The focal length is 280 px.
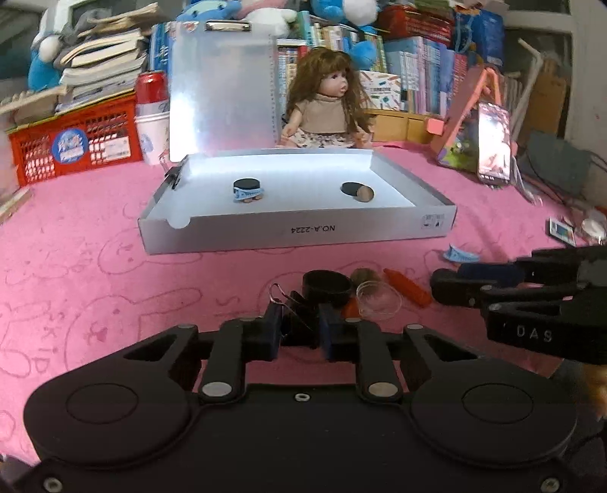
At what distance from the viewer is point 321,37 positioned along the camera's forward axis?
0.57 m

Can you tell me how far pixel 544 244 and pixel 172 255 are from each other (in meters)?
0.44

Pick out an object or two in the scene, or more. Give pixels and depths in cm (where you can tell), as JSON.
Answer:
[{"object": "walnut", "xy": [362, 192], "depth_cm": 33.4}, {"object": "can", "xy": [151, 89], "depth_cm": 40.8}, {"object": "doll", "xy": [326, 102], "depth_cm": 52.9}, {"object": "black binder clip", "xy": [297, 319]}, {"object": "black ring", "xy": [327, 287]}, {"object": "blue clip", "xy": [248, 194], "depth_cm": 31.7}]

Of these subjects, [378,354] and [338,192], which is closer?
[378,354]

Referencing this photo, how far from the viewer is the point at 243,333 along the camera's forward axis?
9.3 cm

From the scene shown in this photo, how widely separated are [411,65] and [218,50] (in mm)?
485

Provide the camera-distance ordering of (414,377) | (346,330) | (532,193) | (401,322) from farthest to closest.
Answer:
(532,193), (401,322), (346,330), (414,377)

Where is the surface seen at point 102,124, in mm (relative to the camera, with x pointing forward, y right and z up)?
(456, -425, 245)

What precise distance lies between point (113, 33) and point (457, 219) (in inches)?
28.30

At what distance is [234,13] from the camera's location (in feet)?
1.61

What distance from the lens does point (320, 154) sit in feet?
1.43

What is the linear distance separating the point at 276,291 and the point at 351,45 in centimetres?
68.3

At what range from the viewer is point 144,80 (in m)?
0.40

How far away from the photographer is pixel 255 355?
0.10 m

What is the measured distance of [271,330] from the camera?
0.326ft

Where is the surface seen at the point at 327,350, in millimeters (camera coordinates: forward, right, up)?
(100, 10, -41)

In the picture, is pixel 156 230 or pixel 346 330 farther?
pixel 156 230

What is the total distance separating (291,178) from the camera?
394mm
